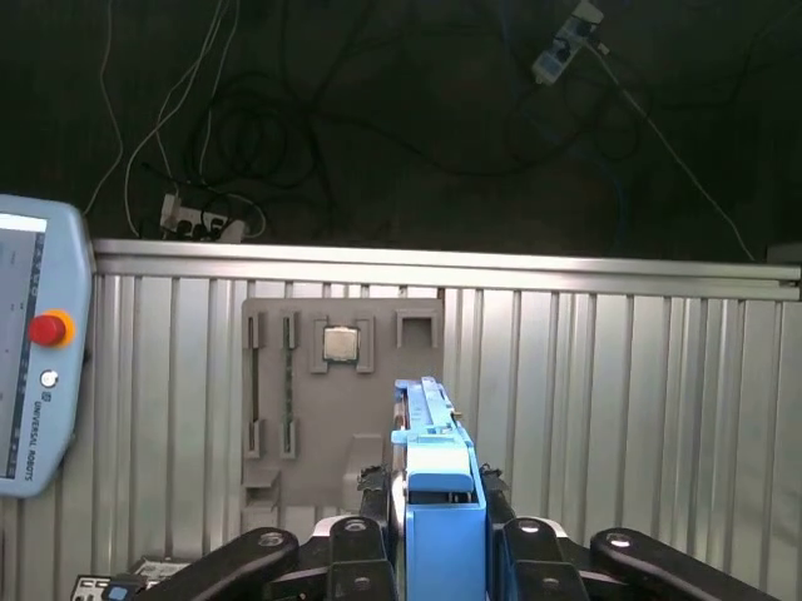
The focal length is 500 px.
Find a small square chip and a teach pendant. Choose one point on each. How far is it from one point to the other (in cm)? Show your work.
Small square chip: pixel (341, 344), depth ~ 49.6 cm
Teach pendant: pixel (38, 363), depth ~ 48.1 cm
Offset in the image plane ~ 29.7 cm
Depth offset = 49.6 - 48.1 = 1.5 cm
Straight-line distance = sqrt(offset in the image plane**2 + depth offset**2) = sqrt(29.7**2 + 1.5**2) = 29.7 cm
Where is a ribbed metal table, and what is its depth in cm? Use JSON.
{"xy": [602, 390], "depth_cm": 51.7}
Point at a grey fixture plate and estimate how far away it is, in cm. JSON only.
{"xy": [302, 452], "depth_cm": 51.0}
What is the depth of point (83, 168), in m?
1.344
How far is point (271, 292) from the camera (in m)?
0.513
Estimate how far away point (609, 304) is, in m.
0.516
